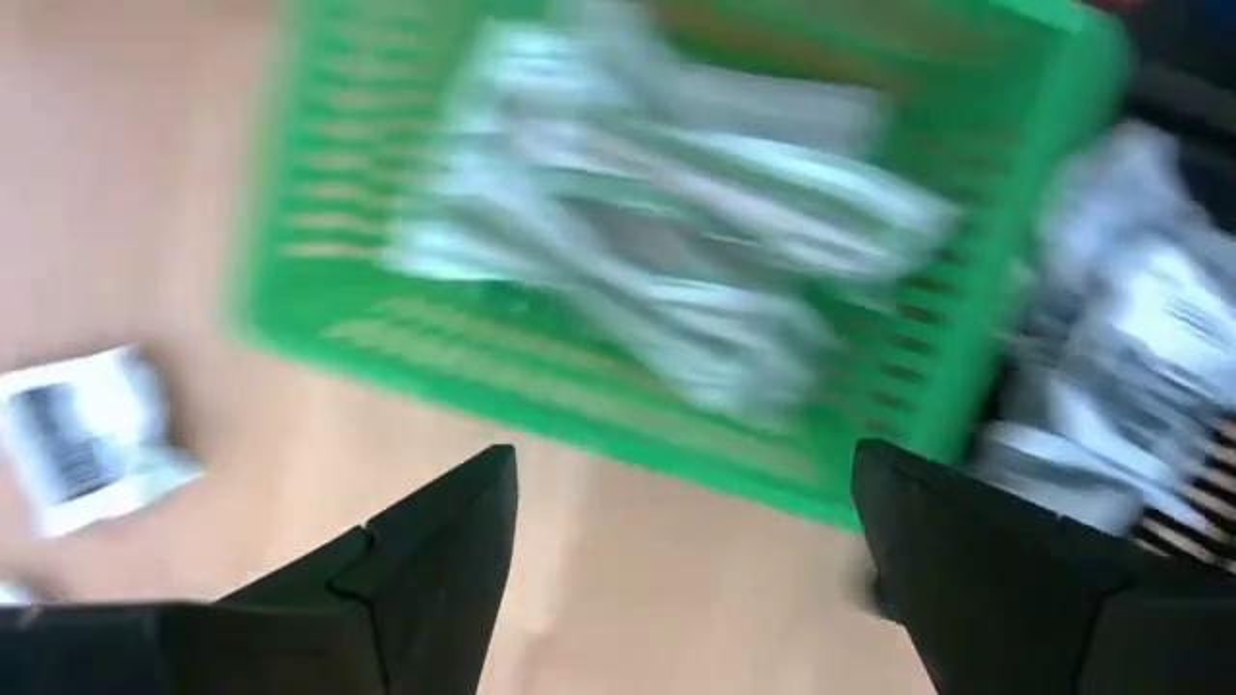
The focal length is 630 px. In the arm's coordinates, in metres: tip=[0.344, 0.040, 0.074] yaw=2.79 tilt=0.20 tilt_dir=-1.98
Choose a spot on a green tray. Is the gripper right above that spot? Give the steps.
Green tray: pixel (580, 429)
Where the gripper would land: (667, 417)
Error right in the picture ≈ -0.019 m
Error up in the picture ≈ 0.000 m
Picture right, in the arm's axes = (cos(yaw), sin(yaw)) = (cos(2.79), sin(2.79)) = (-0.939, 0.344)
Picture up, in the arm's axes = (-sin(yaw), cos(yaw)) = (-0.344, -0.939)
Move = error right × picture right + error up × picture up = -0.019 × (-0.939, 0.344) + 0.000 × (-0.344, -0.939) = (0.018, -0.007) m
Goal = tip + move = (0.344, 0.040) + (0.018, -0.007) = (0.362, 0.033) m
Distance to move = √(0.018² + (-0.007)²) = 0.019 m
Lined up (within 0.02 m)? 0.019 < 0.02, so yes
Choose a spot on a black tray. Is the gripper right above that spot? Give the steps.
Black tray: pixel (1132, 367)
Where the gripper would land: (667, 417)
Error right in the picture ≈ 0.115 m
Error up in the picture ≈ 0.009 m
Picture right, in the arm's axes = (cos(yaw), sin(yaw)) = (cos(2.79), sin(2.79)) = (-0.939, 0.344)
Picture up, in the arm's axes = (-sin(yaw), cos(yaw)) = (-0.344, -0.939)
Move = error right × picture right + error up × picture up = 0.115 × (-0.939, 0.344) + 0.009 × (-0.344, -0.939) = (-0.111, 0.031) m
Goal = tip + move = (0.344, 0.040) + (-0.111, 0.031) = (0.233, 0.071) m
Distance to move = √((-0.111)² + 0.031²) = 0.115 m
Lined up (within 0.02 m)? 0.115 ≥ 0.02, so no
